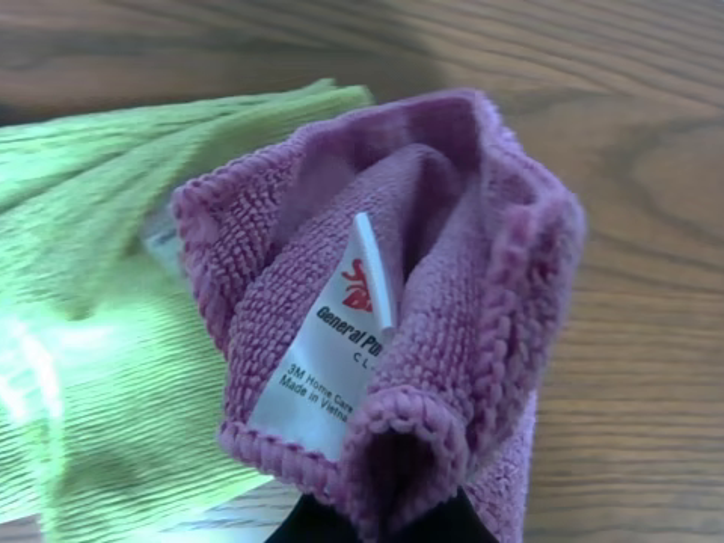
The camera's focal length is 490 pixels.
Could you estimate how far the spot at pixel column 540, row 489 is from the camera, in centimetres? 21.3 centimeters.
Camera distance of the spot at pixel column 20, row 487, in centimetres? 15.1 centimeters.
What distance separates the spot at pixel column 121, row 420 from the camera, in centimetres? 15.8 centimeters.
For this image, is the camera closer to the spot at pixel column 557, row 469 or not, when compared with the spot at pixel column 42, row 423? No.
